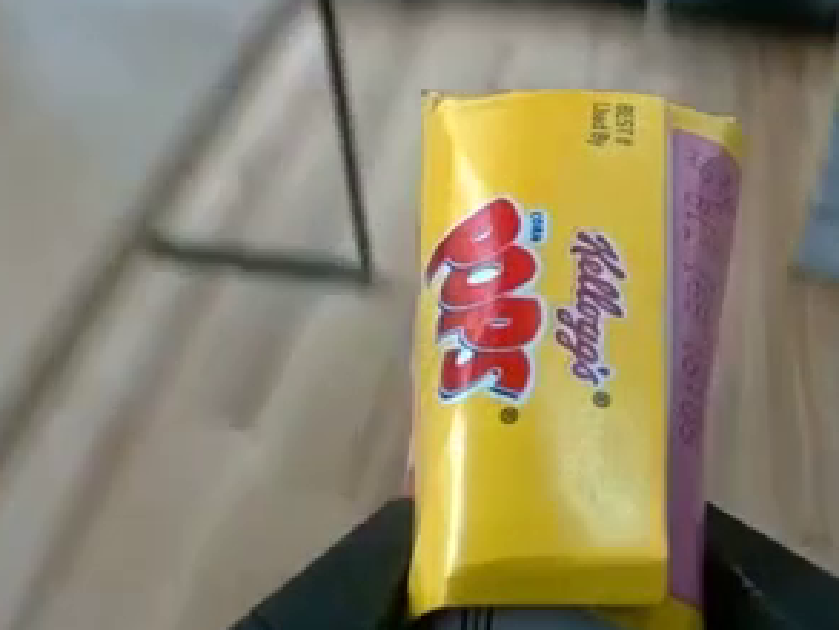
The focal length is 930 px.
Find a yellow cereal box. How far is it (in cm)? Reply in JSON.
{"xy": [548, 390], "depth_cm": 9.0}
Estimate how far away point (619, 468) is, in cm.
8.7
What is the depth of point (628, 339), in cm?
9.3
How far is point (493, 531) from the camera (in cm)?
8.4
